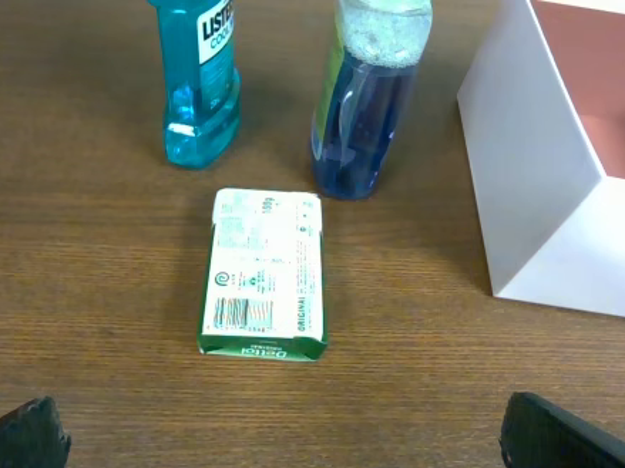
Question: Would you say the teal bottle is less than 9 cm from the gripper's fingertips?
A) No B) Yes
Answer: A

